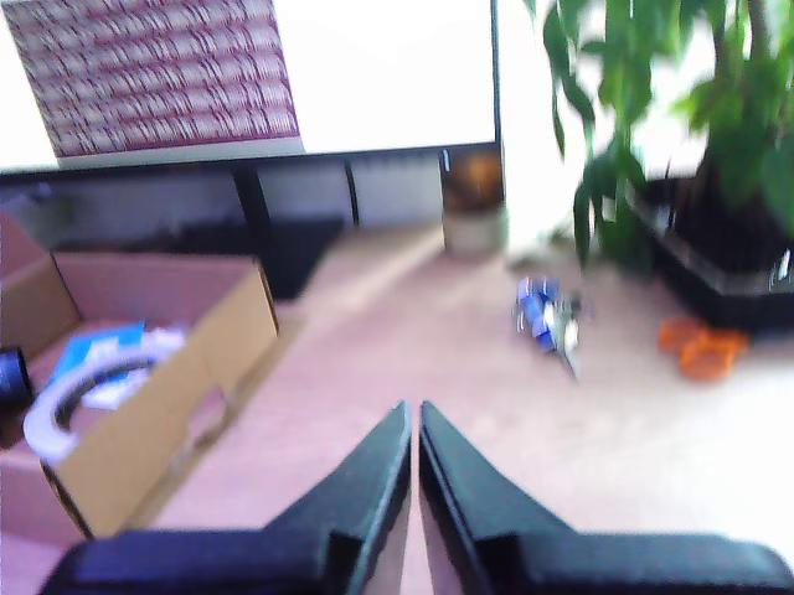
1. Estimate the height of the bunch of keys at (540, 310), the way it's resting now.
1.8 cm.
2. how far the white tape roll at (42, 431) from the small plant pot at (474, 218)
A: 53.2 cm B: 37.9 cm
B: 37.9 cm
